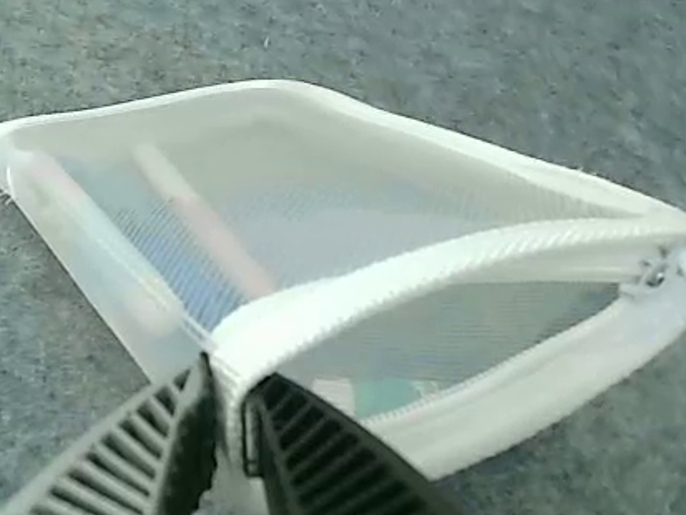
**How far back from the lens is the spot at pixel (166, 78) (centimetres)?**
It's roughly 33.3 cm from the lens.

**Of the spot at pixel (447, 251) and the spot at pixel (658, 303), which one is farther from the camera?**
The spot at pixel (658, 303).

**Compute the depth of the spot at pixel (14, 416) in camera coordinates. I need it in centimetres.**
Roughly 26.0 cm from the viewpoint.

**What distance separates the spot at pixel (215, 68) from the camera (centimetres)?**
About 34.1 cm.

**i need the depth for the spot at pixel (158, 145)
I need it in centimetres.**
I'd estimate 28.9 cm.

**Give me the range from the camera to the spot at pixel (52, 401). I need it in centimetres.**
26.4 cm.

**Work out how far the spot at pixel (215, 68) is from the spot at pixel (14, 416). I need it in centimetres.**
Somewhere around 17.3 cm.

